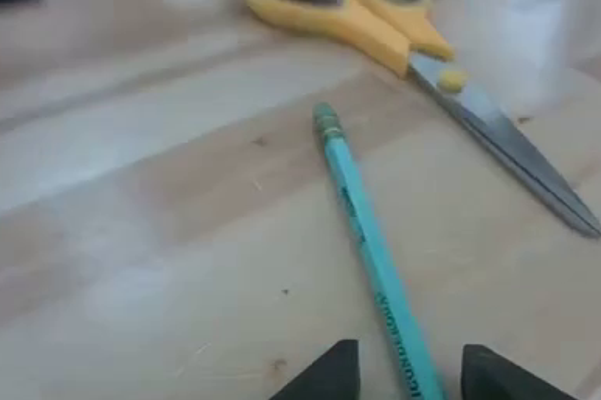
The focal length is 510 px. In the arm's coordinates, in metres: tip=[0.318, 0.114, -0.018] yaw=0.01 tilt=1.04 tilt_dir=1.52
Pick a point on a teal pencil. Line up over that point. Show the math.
Teal pencil: pixel (385, 304)
Where the gripper would land: (412, 361)
Gap right in the image ≈ -0.007 m
Gap up in the image ≈ 0.011 m
Image right, in the arm's axes = (cos(yaw), sin(yaw)) = (cos(0.01), sin(0.01)) = (1.000, 0.010)
Image up, in the arm's axes = (-sin(yaw), cos(yaw)) = (-0.010, 1.000)
Move = gap right × image right + gap up × image up = -0.007 × (1.000, 0.010) + 0.011 × (-0.010, 1.000) = (-0.007, 0.011) m
Target = tip + move = (0.318, 0.114) + (-0.007, 0.011) = (0.311, 0.125) m
Length of the move = √((-0.007)² + 0.011²) = 0.013 m
Lined up already (within 0.02 m)? 0.013 < 0.02, so yes
